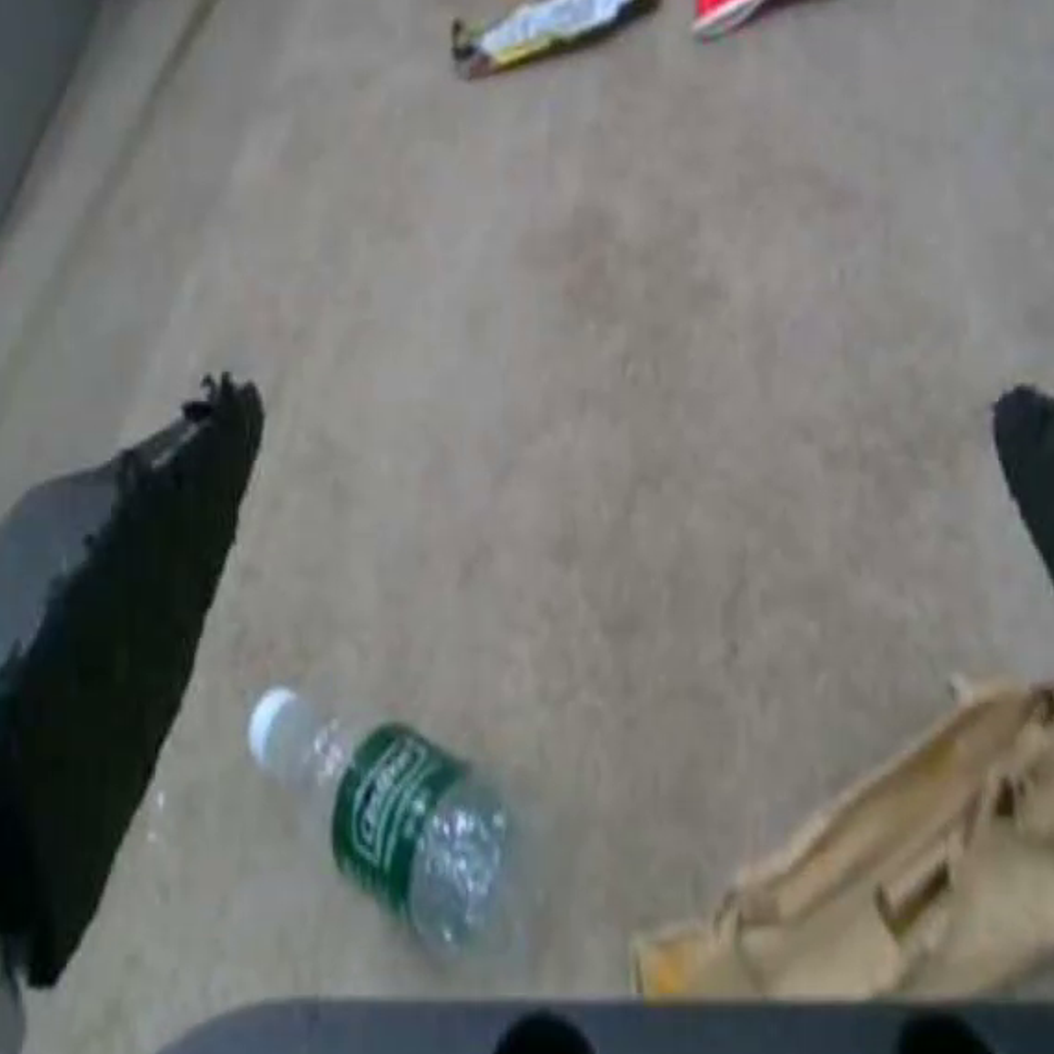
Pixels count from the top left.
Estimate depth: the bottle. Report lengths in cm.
37.5
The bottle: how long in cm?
16.7
